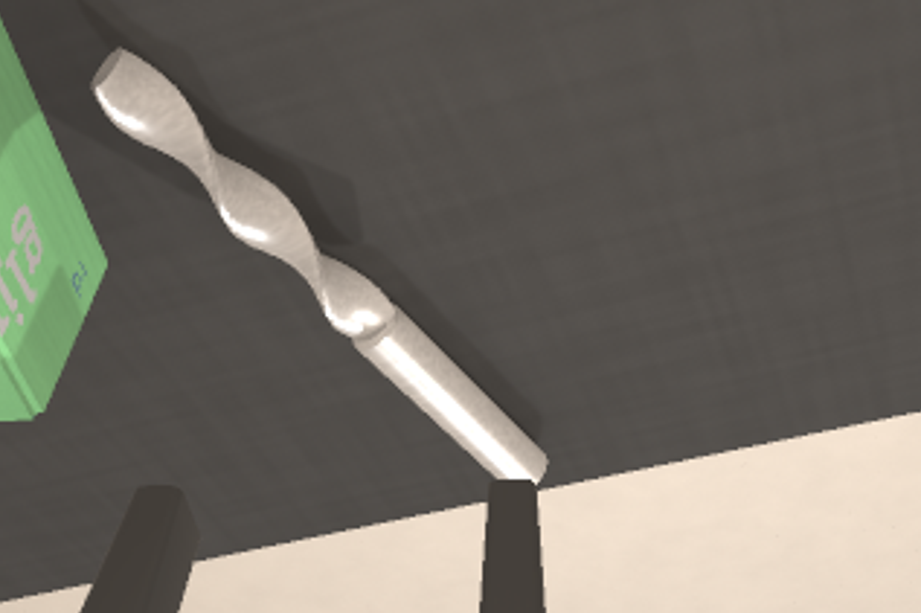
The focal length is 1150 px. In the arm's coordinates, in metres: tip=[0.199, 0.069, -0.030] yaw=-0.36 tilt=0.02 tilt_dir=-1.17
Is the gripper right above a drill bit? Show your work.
Drill bit: pixel (335, 280)
Going straight down, the gripper lands at: (377, 303)
Offset right in the picture ≈ -0.004 m
Offset up in the picture ≈ 0.006 m
Picture right, in the arm's axes = (cos(yaw), sin(yaw)) = (cos(-0.36), sin(-0.36)) = (0.936, -0.352)
Picture up, in the arm's axes = (-sin(yaw), cos(yaw)) = (0.352, 0.936)
Move = offset right × picture right + offset up × picture up = -0.004 × (0.936, -0.352) + 0.006 × (0.352, 0.936) = (-0.002, 0.007) m
Target = tip + move = (0.199, 0.069) + (-0.002, 0.007) = (0.197, 0.076) m
Distance to move = √((-0.002)² + 0.007²) = 0.007 m
Lined up (within 0.02 m)? 0.007 < 0.02, so yes
